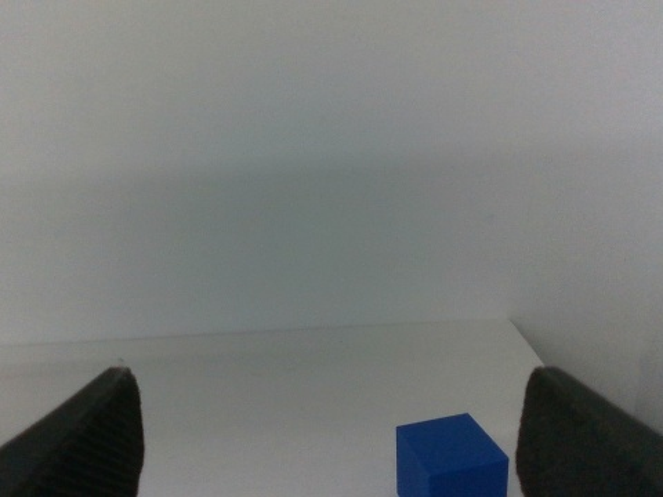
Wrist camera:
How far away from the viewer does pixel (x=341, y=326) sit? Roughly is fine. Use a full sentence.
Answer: The range from the camera to pixel (x=341, y=326) is 0.67 metres.
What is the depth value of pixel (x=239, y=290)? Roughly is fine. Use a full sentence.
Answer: Pixel (x=239, y=290) has a depth from the camera of 0.66 metres.
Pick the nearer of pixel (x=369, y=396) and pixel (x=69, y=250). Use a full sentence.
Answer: Between pixel (x=369, y=396) and pixel (x=69, y=250), the one that comes first in depth is pixel (x=369, y=396).
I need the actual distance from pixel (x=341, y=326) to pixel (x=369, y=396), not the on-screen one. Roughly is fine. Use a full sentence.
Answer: The vector from pixel (x=341, y=326) to pixel (x=369, y=396) has a length of 0.14 metres.
